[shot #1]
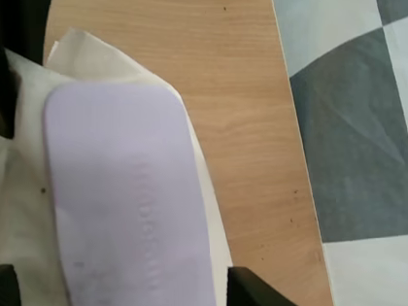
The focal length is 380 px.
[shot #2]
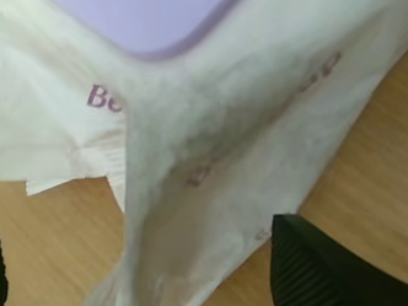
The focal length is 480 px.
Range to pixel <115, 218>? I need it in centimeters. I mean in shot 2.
18.2 cm
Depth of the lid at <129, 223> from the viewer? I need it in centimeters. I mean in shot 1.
14.4 cm
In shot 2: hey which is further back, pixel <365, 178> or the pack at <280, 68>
pixel <365, 178>
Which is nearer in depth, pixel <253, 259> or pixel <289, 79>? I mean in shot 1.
pixel <253, 259>
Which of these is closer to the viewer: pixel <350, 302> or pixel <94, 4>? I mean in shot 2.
pixel <350, 302>
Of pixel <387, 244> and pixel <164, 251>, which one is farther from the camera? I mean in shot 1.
pixel <387, 244>
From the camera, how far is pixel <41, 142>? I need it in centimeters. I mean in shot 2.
16.0 cm
